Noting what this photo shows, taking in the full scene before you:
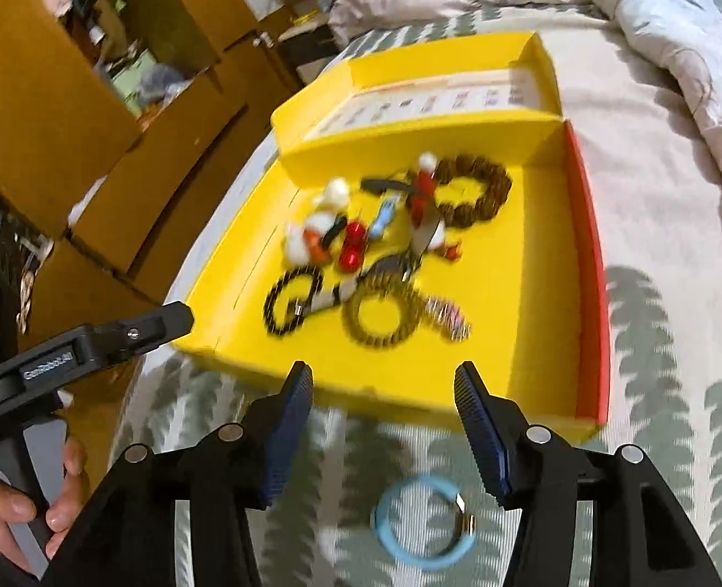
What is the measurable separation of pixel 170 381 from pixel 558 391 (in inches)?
14.57

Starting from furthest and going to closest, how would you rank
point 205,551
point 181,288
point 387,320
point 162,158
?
1. point 162,158
2. point 181,288
3. point 387,320
4. point 205,551

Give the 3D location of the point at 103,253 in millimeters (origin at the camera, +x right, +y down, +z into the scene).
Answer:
(-707, -103, 721)

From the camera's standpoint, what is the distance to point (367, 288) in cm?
25.5

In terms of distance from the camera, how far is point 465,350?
211 millimetres

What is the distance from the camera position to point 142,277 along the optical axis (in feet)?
2.920

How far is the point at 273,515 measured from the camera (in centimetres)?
21.7

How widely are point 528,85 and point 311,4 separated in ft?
5.586

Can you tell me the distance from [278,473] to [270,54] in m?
1.786

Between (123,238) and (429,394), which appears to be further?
(123,238)

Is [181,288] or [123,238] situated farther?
[123,238]

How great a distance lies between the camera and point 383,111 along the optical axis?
365 mm

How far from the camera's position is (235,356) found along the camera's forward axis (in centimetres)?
29.9

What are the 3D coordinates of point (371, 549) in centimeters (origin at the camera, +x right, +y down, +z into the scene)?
(0.4, 17.0, 17.7)

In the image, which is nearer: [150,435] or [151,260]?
[150,435]

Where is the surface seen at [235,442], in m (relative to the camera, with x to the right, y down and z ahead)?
(-0.032, 0.037, 0.075)

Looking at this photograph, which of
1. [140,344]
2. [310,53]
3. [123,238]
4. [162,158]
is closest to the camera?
[140,344]

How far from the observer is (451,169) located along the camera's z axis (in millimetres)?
298

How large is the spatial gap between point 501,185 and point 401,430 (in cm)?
20.9

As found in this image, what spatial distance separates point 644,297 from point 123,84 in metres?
1.558

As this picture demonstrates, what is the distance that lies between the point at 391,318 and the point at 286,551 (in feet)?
0.661

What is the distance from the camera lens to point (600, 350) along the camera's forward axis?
0.127m

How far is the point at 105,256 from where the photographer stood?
72.9cm
